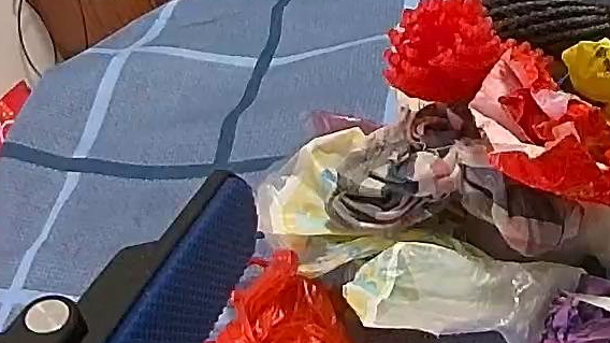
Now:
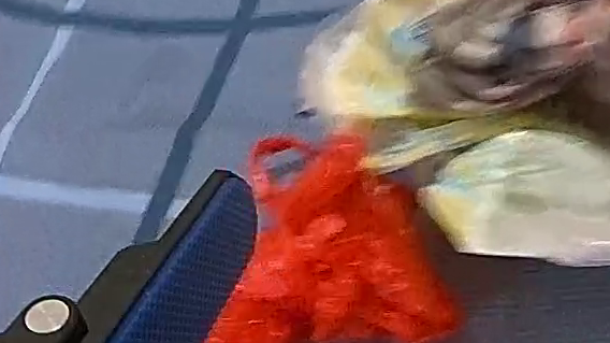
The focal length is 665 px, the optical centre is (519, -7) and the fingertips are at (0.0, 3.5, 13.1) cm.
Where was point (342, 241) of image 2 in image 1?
[285, 325]
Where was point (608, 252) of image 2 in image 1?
[465, 325]
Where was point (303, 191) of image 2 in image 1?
[257, 290]
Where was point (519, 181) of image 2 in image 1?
[405, 278]
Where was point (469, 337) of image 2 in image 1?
out of view
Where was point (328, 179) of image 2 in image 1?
[274, 280]
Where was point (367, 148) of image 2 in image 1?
[302, 259]
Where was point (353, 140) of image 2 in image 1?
[291, 253]
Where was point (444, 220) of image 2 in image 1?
[354, 308]
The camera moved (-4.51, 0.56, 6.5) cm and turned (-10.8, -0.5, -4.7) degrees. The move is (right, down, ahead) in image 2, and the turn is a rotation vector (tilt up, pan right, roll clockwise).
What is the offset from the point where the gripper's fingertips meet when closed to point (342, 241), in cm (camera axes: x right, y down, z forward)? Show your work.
Match in image 1: (285, 325)
Lens distortion: too large to triangulate
Estimated depth ~ 17.3 cm
Right of the camera ~ -5.0 cm
Down from the camera ~ 7.0 cm
From the fingertips = (right, down, depth) - fingertips = (-5.0, 7.0, 17.3) - (0.0, 3.5, 13.1) = (-5.0, 3.5, 4.2) cm
Is that point where the fingertips would close? no
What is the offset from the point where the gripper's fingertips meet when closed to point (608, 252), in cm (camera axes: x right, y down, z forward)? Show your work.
Match in image 1: (465, 325)
Lens distortion: too large to triangulate
Estimated depth ~ 15.5 cm
Right of the camera ~ 2.2 cm
Down from the camera ~ 6.4 cm
From the fingertips = (right, down, depth) - fingertips = (2.2, 6.4, 15.5) - (0.0, 3.5, 13.1) = (2.2, 2.9, 2.4) cm
Is that point where the fingertips would close? no
